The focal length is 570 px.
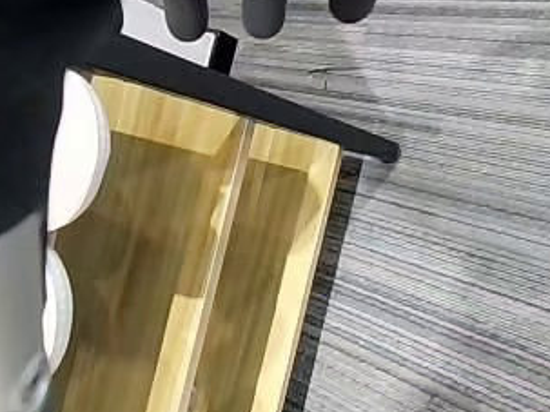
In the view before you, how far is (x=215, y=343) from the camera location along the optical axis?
0.69 meters

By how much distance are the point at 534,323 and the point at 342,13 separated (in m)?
0.54

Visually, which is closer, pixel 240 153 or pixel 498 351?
pixel 240 153

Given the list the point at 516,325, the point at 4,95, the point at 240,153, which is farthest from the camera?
the point at 516,325

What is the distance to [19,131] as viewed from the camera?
0.05 meters

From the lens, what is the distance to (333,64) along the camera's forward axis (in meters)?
0.75

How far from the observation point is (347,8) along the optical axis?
182 millimetres

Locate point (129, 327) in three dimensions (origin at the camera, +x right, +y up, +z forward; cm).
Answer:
(-12.9, -10.9, 50.9)

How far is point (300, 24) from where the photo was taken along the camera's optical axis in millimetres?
777

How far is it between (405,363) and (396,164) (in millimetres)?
222

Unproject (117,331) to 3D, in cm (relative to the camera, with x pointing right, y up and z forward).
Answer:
(-14.3, -11.5, 51.6)

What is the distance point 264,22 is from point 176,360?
0.36 m

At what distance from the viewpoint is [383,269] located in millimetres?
712

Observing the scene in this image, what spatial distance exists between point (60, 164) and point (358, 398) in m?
0.53

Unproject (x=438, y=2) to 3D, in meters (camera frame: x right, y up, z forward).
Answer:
(0.185, 0.236, 0.693)

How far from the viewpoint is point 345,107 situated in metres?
0.74

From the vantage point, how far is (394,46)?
71.5 cm

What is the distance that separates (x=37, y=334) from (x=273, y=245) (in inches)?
23.36

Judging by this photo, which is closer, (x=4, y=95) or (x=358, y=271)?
(x=4, y=95)

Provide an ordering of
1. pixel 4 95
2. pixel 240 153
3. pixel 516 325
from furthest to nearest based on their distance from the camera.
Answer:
pixel 516 325, pixel 240 153, pixel 4 95

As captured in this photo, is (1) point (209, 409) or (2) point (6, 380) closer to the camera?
(2) point (6, 380)

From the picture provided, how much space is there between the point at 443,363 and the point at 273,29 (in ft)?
1.85

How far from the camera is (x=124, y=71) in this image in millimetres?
320
